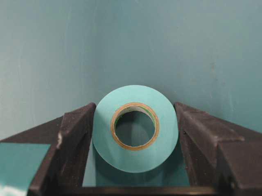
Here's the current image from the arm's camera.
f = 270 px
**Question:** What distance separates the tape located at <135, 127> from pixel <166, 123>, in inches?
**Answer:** 1

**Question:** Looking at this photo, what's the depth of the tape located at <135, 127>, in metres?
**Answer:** 0.17

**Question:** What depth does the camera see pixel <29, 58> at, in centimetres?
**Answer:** 19

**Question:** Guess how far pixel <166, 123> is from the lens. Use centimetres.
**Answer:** 16

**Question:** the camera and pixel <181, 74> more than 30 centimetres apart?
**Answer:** No.

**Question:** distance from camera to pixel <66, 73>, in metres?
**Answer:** 0.19

